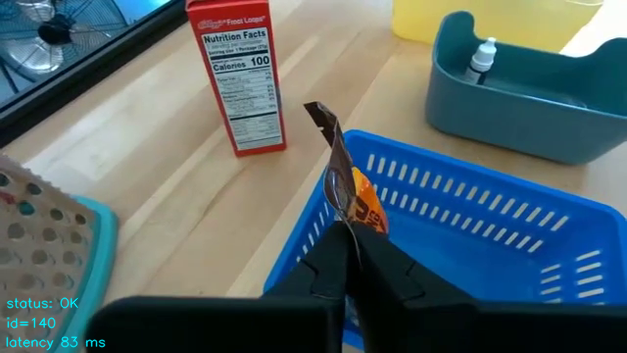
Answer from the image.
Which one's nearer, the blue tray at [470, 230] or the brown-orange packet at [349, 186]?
the brown-orange packet
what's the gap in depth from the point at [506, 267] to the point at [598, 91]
58 millimeters
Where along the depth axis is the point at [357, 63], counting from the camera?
335 millimeters
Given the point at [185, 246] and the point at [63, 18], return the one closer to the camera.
the point at [185, 246]
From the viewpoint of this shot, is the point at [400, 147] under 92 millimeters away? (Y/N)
N
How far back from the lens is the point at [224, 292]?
199 millimeters
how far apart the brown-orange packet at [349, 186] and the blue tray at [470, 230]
139 millimeters
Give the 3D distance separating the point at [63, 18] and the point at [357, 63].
1544 millimeters
